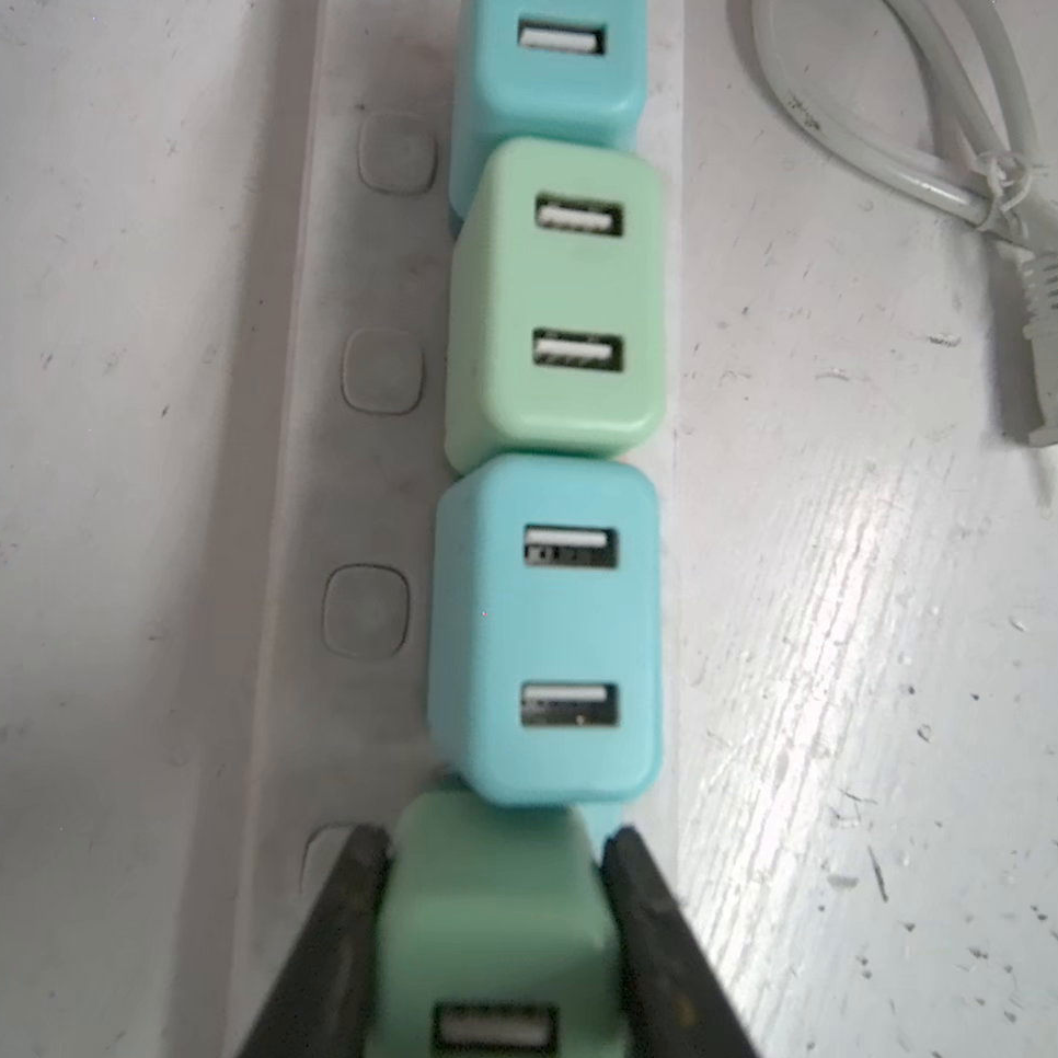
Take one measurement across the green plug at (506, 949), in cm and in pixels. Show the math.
Physical size ≈ 2.4 cm
Opposite edges: (375, 949), (620, 949)
Size in the image = 620 - 375 = 245 px
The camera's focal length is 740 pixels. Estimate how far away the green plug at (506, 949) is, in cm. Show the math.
Depth = focal length × physical size / size in the image = 740 × 2.4 / 245 = 7.2 cm
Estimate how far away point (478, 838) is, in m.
0.086
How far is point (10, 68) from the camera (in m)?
0.171
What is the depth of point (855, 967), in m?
0.164
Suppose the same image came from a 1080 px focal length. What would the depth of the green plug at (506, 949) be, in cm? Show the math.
Depth = focal length × physical size / size in the image = 1080 × 2.4 / 245 = 10.6 cm
